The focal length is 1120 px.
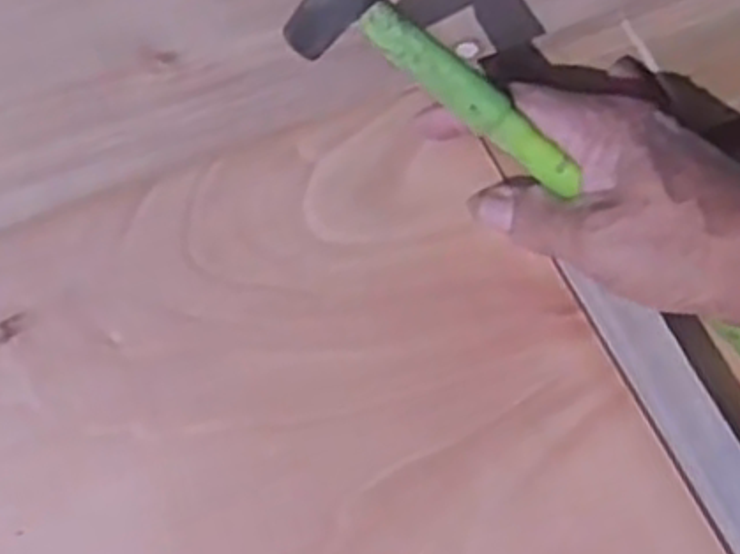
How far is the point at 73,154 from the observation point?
0.507 metres

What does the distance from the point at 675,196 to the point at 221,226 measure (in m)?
0.181

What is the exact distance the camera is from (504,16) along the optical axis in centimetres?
55.3

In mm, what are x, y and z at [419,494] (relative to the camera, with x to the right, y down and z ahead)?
(18, 81, 414)

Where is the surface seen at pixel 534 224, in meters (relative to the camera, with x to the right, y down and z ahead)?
(0.065, -0.021, 0.446)

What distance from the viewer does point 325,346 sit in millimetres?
442

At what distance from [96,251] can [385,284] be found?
121mm

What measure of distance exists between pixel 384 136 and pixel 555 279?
0.095m

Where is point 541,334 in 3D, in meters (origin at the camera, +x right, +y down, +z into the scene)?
(0.067, 0.023, 0.443)

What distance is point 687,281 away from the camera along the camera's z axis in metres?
0.402

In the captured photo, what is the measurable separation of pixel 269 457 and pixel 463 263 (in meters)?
0.112

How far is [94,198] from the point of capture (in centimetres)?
48.1

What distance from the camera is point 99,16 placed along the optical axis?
0.575 m

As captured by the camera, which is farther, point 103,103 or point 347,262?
point 103,103

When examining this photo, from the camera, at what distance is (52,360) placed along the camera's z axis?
43.8 centimetres

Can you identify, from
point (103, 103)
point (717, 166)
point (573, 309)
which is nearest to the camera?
point (717, 166)

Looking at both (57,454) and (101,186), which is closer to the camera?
(57,454)

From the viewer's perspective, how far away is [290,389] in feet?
1.421

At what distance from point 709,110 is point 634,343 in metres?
0.122

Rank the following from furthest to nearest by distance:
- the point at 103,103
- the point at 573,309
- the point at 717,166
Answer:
the point at 103,103
the point at 573,309
the point at 717,166

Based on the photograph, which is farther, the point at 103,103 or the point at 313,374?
the point at 103,103

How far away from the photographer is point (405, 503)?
412mm

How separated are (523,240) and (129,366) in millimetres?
165
